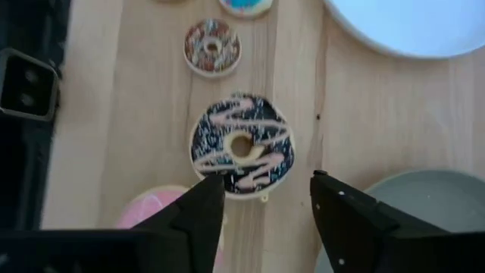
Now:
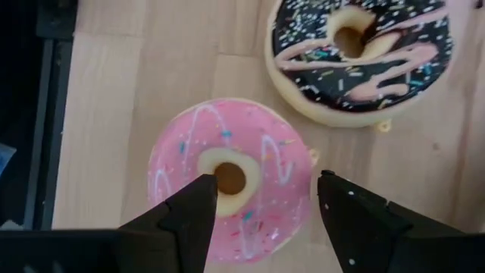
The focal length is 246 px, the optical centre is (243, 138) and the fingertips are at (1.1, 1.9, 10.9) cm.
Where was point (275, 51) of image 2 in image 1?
[193, 159]
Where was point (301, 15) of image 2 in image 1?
[206, 138]
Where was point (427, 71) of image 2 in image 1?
[279, 169]
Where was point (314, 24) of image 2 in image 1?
[215, 142]
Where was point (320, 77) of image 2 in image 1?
[220, 175]
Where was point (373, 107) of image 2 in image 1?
[252, 191]
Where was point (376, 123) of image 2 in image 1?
[259, 196]
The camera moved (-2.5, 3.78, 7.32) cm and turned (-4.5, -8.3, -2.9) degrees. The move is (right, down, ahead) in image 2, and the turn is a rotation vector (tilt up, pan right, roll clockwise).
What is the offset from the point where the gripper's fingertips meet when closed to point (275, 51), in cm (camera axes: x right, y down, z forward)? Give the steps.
In image 1: (193, 159)
Lens distortion: small
Without the rotation = (193, 159) rotated by (4.5, 8.3, 2.9) degrees = (229, 138)
Shift in y = 138 - 51 = 87 px
Pixels from centre = 138 - 138 = 0 px
Depth = (focal length * move down - pixels from centre * move ahead) / shift = (246 * 3.78 - 0 * 7.32) / 87 = (929.88 - 0) / 87 = 929.88 / 87 = 10.7 cm
Right of the camera = (x - centre x) * depth / focal length = (275 - 243) * 10.7 / 246 = 1.4 cm
Down from the camera = (y - centre y) * depth / focal length = (51 - 138) * 10.7 / 246 = -3.8 cm
Offset = (right, down, depth) - fingertips = (1.4, -3.8, 10.7) - (1.1, 1.9, 10.9) = (0.3, -5.7, -0.2) cm
Is that point where the fingertips would close? no
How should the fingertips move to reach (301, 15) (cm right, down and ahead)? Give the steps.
In image 1: (206, 138)
Lens distortion: small
Without the rotation = (206, 138) rotated by (4.5, 8.3, 2.9) degrees = (242, 118)
Shift in y = 118 - 15 = 103 px
Pixels from centre = 118 - 138 = -20 px
Depth = (focal length * move down - pixels from centre * move ahead) / shift = (246 * 3.78 - (-20) * 7.32) / 103 = (929.88 - (-146.4)) / 103 = 1076.28 / 103 = 10.4 cm
Right of the camera = (x - centre x) * depth / focal length = (301 - 243) * 10.4 / 246 = 2.5 cm
Down from the camera = (y - centre y) * depth / focal length = (15 - 138) * 10.4 / 246 = -5.2 cm
Offset = (right, down, depth) - fingertips = (2.5, -5.2, 10.4) - (1.1, 1.9, 10.9) = (1.4, -7.1, -0.5) cm
Is that point where the fingertips would close? no
